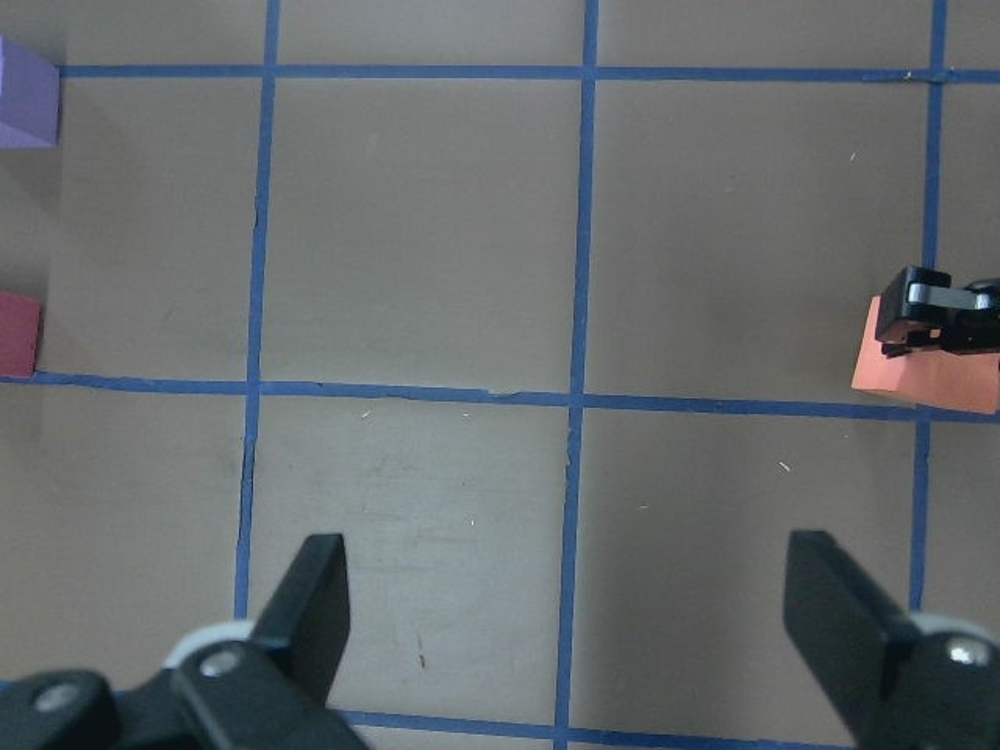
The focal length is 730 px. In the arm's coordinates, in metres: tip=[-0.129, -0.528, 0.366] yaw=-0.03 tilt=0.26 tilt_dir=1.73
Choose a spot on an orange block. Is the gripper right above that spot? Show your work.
Orange block: pixel (935, 378)
Where the gripper would land: (568, 451)
Offset right in the picture ≈ 0.222 m
Offset up in the picture ≈ 0.046 m
Picture right, in the arm's axes = (cos(yaw), sin(yaw)) = (cos(-0.03), sin(-0.03)) = (1.000, -0.030)
Picture up, in the arm's axes = (-sin(yaw), cos(yaw)) = (0.030, 1.000)
Move = offset right × picture right + offset up × picture up = 0.222 × (1.000, -0.030) + 0.046 × (0.030, 1.000) = (0.223, 0.039) m
Goal = tip + move = (-0.129, -0.528) + (0.223, 0.039) = (0.094, -0.489) m
Distance to move = √(0.223² + 0.039²) = 0.226 m
Lined up (within 0.02 m)? 0.226 ≥ 0.02, so no
